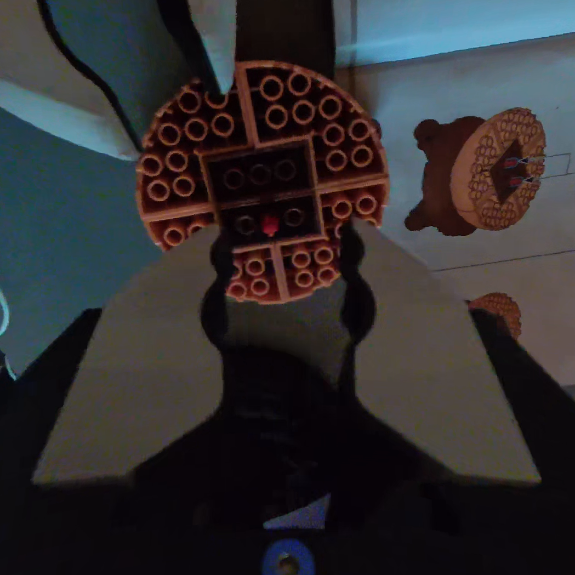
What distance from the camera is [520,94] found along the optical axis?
0.177 m

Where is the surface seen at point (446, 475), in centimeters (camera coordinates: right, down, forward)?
(2.3, 2.6, 6.4)

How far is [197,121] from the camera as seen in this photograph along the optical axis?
0.415ft

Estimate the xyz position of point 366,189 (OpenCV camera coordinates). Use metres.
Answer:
(0.026, -0.033, 0.144)

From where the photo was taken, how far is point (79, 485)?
6.3cm

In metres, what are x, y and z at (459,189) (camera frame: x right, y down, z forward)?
(0.079, -0.046, 0.199)

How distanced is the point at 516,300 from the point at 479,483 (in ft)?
0.647

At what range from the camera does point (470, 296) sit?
0.232 metres

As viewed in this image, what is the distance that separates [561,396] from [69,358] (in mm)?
86

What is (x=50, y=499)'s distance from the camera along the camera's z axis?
0.062m

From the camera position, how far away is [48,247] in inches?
8.12

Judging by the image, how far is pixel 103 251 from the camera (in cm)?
20.9

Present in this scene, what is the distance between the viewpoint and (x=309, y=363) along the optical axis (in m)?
0.253

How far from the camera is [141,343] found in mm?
85
